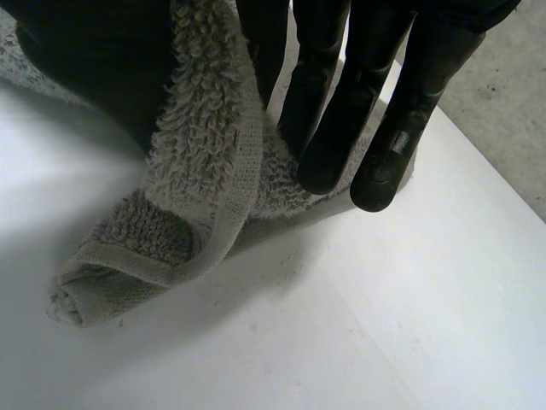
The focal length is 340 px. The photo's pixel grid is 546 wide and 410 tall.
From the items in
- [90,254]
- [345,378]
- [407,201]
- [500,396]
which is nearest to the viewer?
[90,254]

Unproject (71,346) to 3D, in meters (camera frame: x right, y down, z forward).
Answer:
(-0.060, 0.044, 0.101)

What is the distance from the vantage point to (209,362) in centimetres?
11.9

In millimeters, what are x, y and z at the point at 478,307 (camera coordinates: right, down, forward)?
(158, 80, 253)

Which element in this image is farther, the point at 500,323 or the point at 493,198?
the point at 493,198

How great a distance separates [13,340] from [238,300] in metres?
0.075

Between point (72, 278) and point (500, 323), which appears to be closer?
point (72, 278)

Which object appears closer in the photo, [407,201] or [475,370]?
[475,370]

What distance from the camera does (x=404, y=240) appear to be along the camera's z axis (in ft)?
0.809

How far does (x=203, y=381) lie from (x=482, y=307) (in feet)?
0.773

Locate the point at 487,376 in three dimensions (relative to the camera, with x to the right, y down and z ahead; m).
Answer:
(0.139, 0.111, 0.212)

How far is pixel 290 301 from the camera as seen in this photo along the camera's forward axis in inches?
6.12

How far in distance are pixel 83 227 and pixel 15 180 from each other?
28 mm

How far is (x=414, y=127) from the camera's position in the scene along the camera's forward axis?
109mm

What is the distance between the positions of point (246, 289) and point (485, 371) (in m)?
0.176

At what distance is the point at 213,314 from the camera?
0.428 ft

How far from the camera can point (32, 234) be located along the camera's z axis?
0.113m

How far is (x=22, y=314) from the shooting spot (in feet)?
0.328

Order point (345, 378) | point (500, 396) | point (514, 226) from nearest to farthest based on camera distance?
point (345, 378)
point (500, 396)
point (514, 226)

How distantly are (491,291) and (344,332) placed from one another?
0.194 meters

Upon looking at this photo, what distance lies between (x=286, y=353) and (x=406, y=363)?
79mm

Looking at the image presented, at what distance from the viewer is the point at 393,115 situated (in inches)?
4.37

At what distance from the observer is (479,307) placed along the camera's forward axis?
0.833 ft
